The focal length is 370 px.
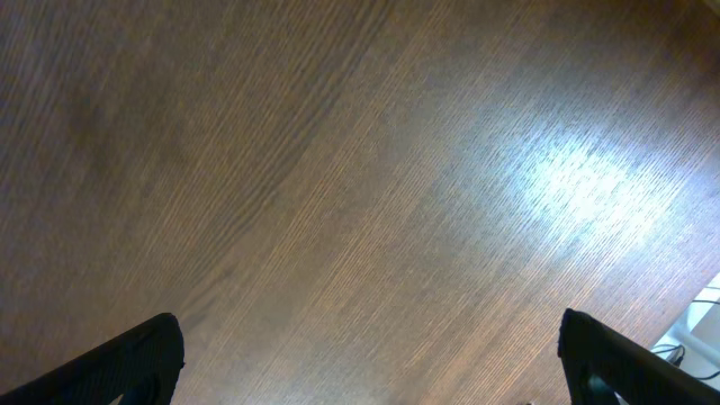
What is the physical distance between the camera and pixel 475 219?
0.308m

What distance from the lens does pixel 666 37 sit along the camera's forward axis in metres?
0.278

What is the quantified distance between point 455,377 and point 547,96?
0.264 meters

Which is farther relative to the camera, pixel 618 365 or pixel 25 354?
pixel 25 354

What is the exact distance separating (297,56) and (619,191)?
0.943 feet

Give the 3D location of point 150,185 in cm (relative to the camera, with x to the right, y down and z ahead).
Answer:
(-16.3, -1.3, 28.7)

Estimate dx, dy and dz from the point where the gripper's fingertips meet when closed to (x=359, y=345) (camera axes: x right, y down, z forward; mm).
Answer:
(3, 98, 238)

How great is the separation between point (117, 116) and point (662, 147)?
0.435 meters

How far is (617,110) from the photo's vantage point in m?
0.290

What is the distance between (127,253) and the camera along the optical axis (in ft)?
0.987

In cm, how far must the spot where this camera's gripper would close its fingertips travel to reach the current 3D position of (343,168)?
20.6

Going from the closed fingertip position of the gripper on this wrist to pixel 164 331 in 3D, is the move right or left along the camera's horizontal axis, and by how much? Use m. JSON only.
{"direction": "left", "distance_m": 0.046}

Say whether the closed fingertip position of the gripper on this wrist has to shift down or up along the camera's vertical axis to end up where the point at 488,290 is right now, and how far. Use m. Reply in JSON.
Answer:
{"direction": "down", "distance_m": 0.045}

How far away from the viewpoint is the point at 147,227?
0.296 meters

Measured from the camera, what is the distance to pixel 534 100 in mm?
285

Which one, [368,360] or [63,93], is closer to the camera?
[63,93]

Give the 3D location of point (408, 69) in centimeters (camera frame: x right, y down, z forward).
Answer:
(3.9, -9.9, 27.5)

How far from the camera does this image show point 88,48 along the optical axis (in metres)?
0.261

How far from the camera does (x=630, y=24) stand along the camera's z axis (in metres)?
0.274

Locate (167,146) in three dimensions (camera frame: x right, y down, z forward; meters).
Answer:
(-0.147, -0.042, 0.281)

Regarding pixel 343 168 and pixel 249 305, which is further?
pixel 249 305

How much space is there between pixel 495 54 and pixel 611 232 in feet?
0.613

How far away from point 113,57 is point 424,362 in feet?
1.182

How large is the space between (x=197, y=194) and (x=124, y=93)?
0.295ft

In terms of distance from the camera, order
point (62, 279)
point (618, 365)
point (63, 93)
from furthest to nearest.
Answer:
point (62, 279), point (63, 93), point (618, 365)

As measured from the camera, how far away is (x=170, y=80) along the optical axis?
0.881ft

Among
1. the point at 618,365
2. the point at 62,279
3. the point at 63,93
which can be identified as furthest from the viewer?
the point at 62,279
